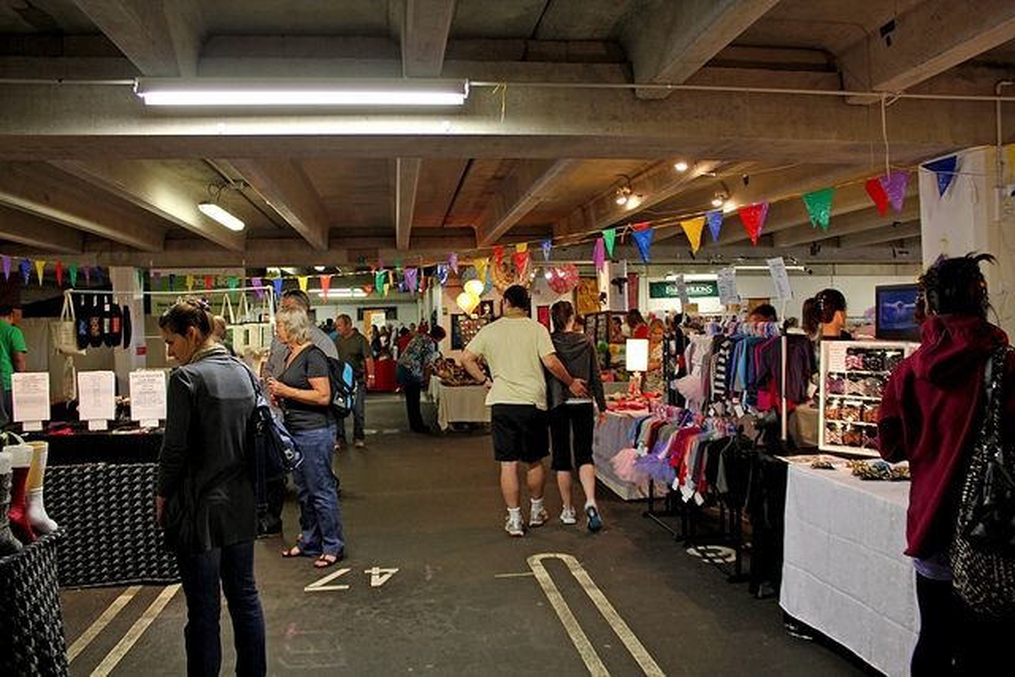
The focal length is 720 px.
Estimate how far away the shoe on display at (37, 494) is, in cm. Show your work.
Edge pixels: (32, 441), (44, 535)
Physical size: about 24.2 cm
Size in pixels = sqrt((44 - 32)^2 + (535 - 441)^2) = 95 px
Distance from the camera = focal length * physical size / size in pixels = 720 * 24.2 / 95 = 183.4 cm
